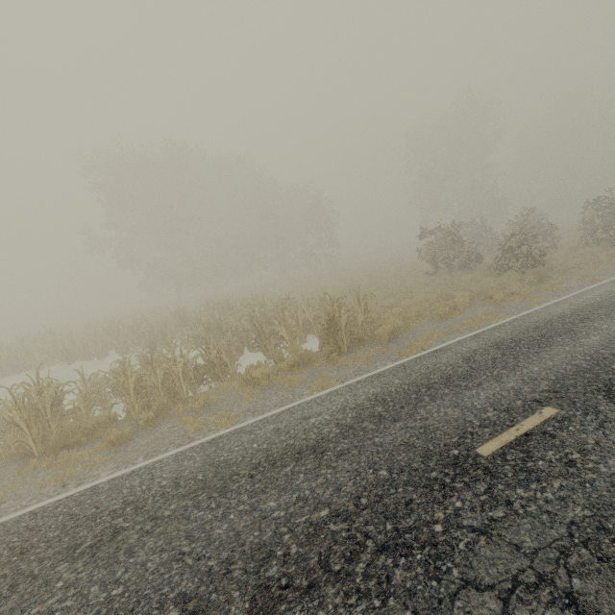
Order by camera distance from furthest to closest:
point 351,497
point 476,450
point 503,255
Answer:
1. point 503,255
2. point 476,450
3. point 351,497

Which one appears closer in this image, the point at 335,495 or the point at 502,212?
the point at 335,495

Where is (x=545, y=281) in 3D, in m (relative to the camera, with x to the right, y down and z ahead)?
(11.27, -1.25, 14.57)

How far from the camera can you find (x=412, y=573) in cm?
305

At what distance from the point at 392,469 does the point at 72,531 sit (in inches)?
188

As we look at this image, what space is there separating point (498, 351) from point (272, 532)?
6.69m

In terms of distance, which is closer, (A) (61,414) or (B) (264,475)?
(B) (264,475)

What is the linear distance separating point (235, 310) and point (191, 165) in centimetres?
2232

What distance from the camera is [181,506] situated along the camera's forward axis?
4.55 m

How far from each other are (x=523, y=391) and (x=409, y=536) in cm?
380

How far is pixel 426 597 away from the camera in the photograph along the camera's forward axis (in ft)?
9.31

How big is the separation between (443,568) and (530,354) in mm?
5799

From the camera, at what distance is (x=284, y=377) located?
905 centimetres

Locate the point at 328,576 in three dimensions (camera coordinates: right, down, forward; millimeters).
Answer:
(213, 2772, 3174)

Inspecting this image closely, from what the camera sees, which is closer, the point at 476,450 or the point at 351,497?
the point at 351,497

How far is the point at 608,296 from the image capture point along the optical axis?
10133mm

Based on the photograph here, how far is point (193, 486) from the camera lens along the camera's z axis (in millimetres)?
4945

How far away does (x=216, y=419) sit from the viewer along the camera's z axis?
7488mm

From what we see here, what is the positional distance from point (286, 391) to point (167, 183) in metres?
32.2

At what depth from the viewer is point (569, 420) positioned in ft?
15.5

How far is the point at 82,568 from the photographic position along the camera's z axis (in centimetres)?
384

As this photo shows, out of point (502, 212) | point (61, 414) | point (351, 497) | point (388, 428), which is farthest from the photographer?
point (502, 212)
